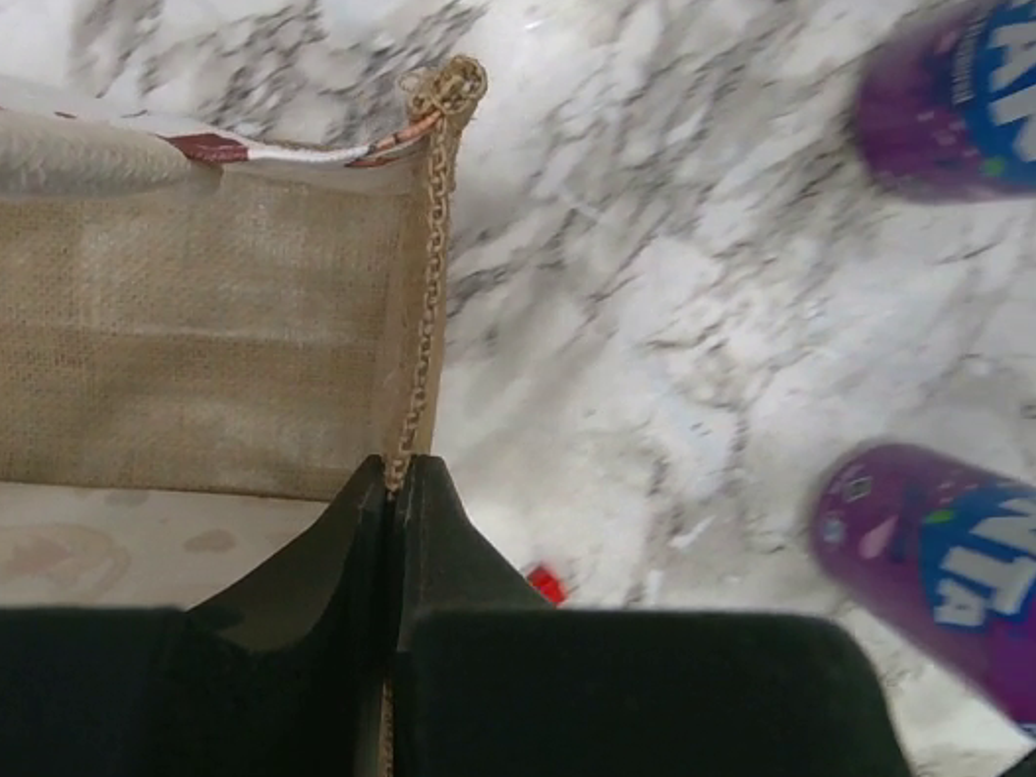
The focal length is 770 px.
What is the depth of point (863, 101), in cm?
26.6
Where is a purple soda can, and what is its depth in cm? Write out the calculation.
Location: (956, 109)
Edges: (956, 4), (956, 201)
Apparent size = 201 - 4 = 197 px
Physical size ~ 5.9 cm
Distance from the camera = focal length * physical size / apparent size = 770 * 5.9 / 197 = 23.1 cm
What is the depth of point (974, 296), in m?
0.290
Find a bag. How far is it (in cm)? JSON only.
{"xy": [69, 292], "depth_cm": 24.6}
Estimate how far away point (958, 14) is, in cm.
23.2
